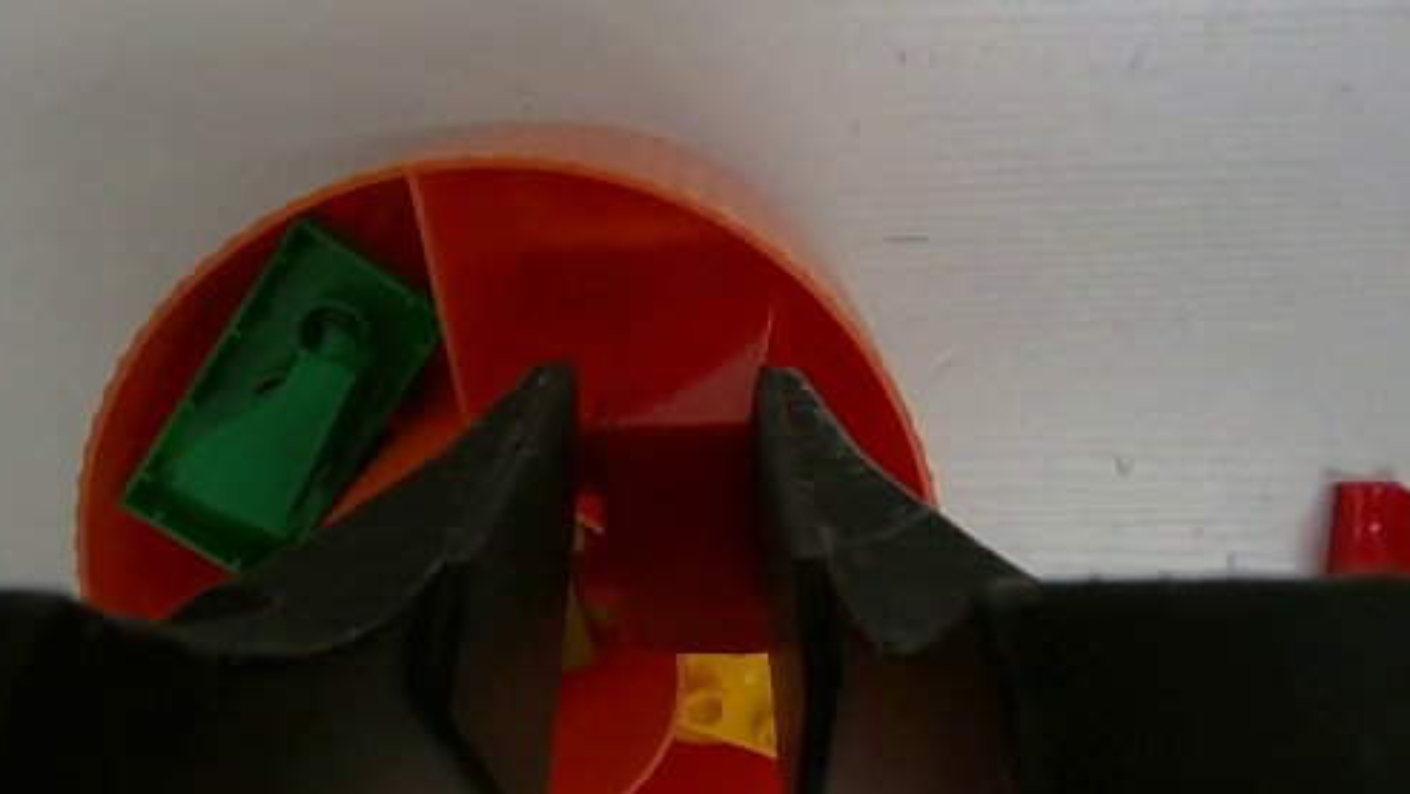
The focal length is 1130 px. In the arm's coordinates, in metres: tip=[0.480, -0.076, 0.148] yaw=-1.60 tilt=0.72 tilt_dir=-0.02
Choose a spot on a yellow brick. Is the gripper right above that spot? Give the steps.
Yellow brick: pixel (729, 703)
Where the gripper would land: (663, 390)
Gap right in the image: about 0.009 m
Gap up in the image: about -0.076 m
Image right, in the arm's axes = (cos(yaw), sin(yaw)) = (cos(-1.60), sin(-1.60)) = (-0.029, -1.000)
Image up, in the arm's axes = (-sin(yaw), cos(yaw)) = (1.000, -0.029)
Move = gap right * image right + gap up * image up = 0.009 * (-0.029, -1.000) + (-0.076) * (1.000, -0.029) = (-0.076, -0.007) m
New position = tip + move = (0.480, -0.076) + (-0.076, -0.007) = (0.404, -0.083) m
Distance to move = sqrt((-0.076)^2 + (-0.007)^2) = 0.076 m
Lined up (within 0.02 m)? 0.076 >= 0.02, so no
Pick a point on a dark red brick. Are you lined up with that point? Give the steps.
Dark red brick: pixel (674, 540)
Where the gripper would land: (663, 390)
Gap right in the image: about 0.002 m
Gap up in the image: about -0.013 m
Image right, in the arm's axes = (cos(yaw), sin(yaw)) = (cos(-1.60), sin(-1.60)) = (-0.029, -1.000)
Image up, in the arm's axes = (-sin(yaw), cos(yaw)) = (1.000, -0.029)
Move = gap right * image right + gap up * image up = 0.002 * (-0.029, -1.000) + (-0.013) * (1.000, -0.029) = (-0.013, -0.002) m
New position = tip + move = (0.480, -0.076) + (-0.013, -0.002) = (0.467, -0.078) m
Distance to move = sqrt((-0.013)^2 + (-0.002)^2) = 0.013 m
Lined up (within 0.02 m)? 0.013 < 0.02, so yes
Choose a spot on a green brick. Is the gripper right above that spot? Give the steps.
Green brick: pixel (285, 397)
Where the gripper would land: (663, 390)
Gap right in the image: about -0.064 m
Gap up in the image: about -0.011 m
Image right, in the arm's axes = (cos(yaw), sin(yaw)) = (cos(-1.60), sin(-1.60)) = (-0.029, -1.000)
Image up, in the arm's axes = (-sin(yaw), cos(yaw)) = (1.000, -0.029)
Move = gap right * image right + gap up * image up = -0.064 * (-0.029, -1.000) + (-0.011) * (1.000, -0.029) = (-0.009, 0.064) m
New position = tip + move = (0.480, -0.076) + (-0.009, 0.064) = (0.471, -0.012) m
Distance to move = sqrt((-0.009)^2 + 0.064^2) = 0.065 m
Lined up (within 0.02 m)? 0.065 >= 0.02, so no
